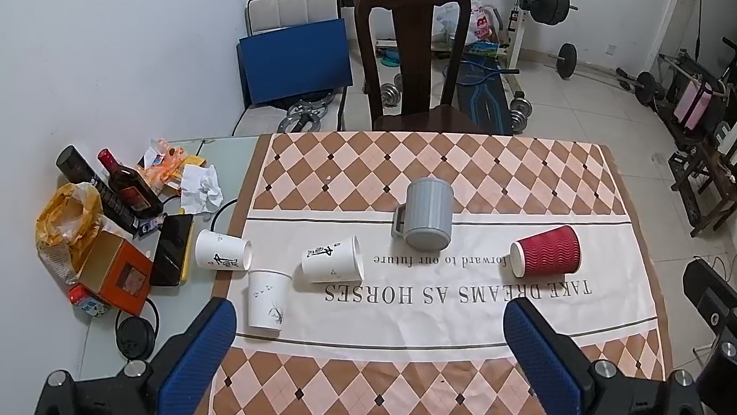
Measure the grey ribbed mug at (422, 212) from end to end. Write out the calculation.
Actual size ≈ 12.7 cm
Edge pixels: (420, 250), (425, 177)
Size in the image = √((425 − 420)² + (250 − 177)²) = 73 px
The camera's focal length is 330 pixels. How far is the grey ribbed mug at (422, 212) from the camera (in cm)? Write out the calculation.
Depth = focal length × actual size / size in the image = 330 × 12.7 / 73 = 57.4 cm
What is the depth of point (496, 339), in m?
0.480
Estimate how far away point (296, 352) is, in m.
0.486
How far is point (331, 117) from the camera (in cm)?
127.2
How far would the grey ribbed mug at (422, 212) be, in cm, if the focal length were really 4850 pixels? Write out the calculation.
Depth = focal length × actual size / size in the image = 4850 × 12.7 / 73 = 843.8 cm
